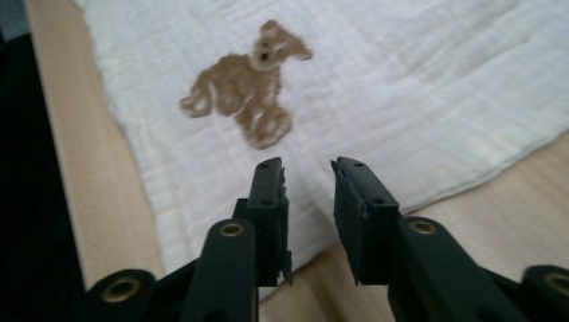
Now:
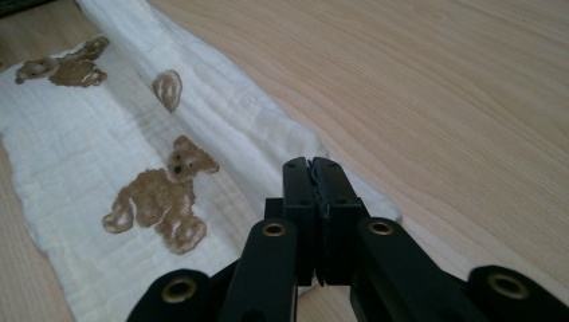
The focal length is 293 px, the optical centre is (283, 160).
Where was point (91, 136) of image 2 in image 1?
[171, 15]
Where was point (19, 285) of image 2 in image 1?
[98, 153]
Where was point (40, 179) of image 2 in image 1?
[119, 54]
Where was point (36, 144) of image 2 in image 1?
[116, 19]
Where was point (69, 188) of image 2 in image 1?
[146, 66]
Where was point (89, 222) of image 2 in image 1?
[166, 102]
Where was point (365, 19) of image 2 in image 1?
out of view
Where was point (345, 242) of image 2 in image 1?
on the gripper
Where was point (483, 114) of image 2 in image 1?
out of view
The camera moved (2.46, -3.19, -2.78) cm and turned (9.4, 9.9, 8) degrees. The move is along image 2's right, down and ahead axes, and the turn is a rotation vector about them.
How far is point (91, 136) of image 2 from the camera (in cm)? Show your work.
Same point in image 1: (171, 15)
Lens distortion: small
Corrected for the turn = (171, 15) rotated by (-9.4, -9.9, -8) degrees = (101, 81)
Parallax in y = 81 − 136 = -55 px
Pixels from centre = 81 − 160 = -79 px
Depth = (focal length × move down − pixels from centre × move ahead) / parallax = (293 × (-3.19) − (-79) × (-2.78)) / (-55) = (-934.67 − 219.62) / (-55) = -1154.29 / (-55) = 21.0 cm
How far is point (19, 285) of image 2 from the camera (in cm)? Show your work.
Same point in image 1: (98, 153)
Lens distortion: small
Corrected for the turn = (98, 153) rotated by (-9.4, -9.9, -8) degrees = (18, 238)
Parallax in y = 238 − 285 = -47 px
Pixels from centre = 238 − 160 = 78 px
Depth = (focal length × move down − pixels from centre × move ahead) / parallax = (293 × (-3.19) − 78 × (-2.78)) / (-47) = (-934.67 − (-216.84)) / (-47) = -717.83 / (-47) = 15.3 cm
